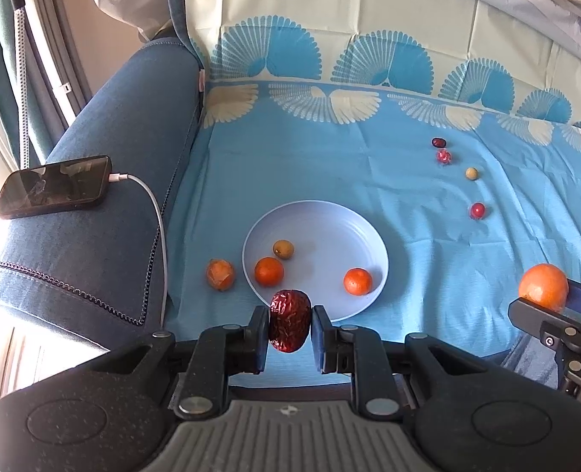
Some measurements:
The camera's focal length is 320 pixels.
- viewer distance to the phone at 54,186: 292 mm
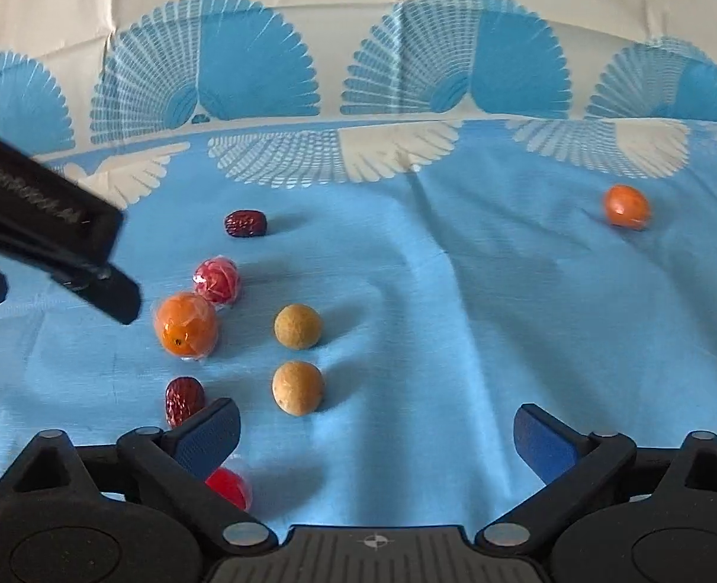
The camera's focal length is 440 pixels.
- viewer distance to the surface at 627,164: 381 mm
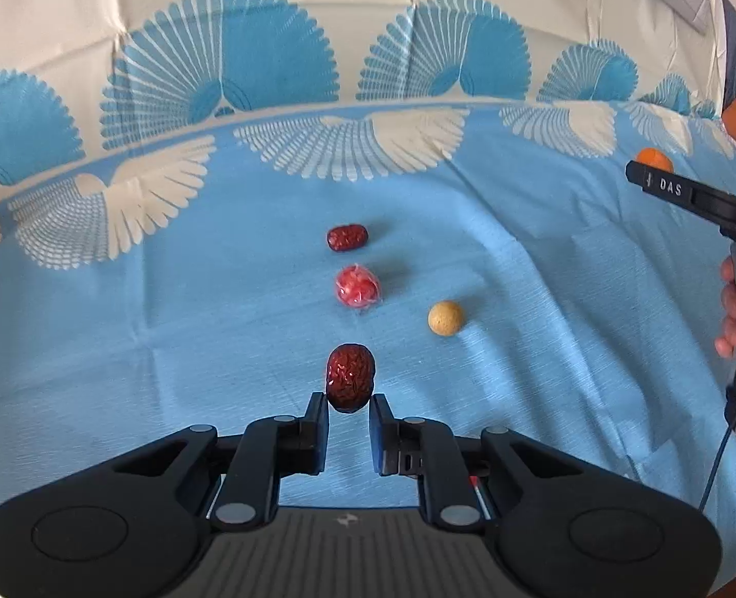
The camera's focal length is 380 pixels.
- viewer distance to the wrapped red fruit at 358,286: 265 mm
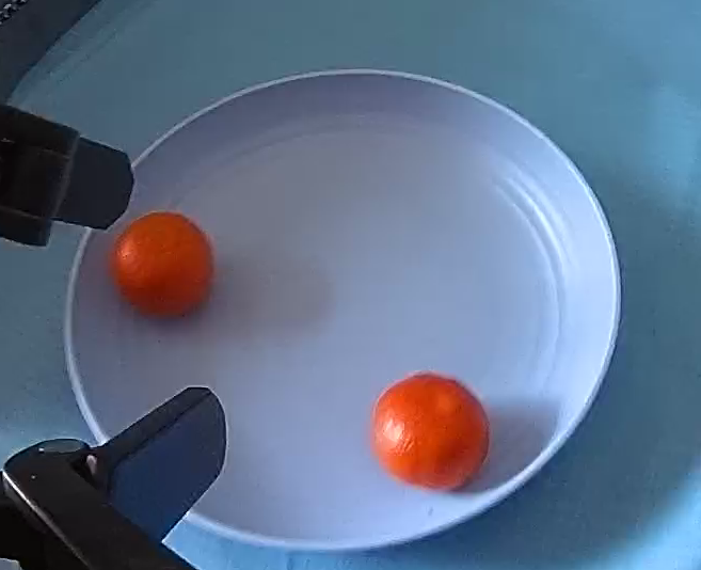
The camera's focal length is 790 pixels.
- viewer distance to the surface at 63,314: 305 mm
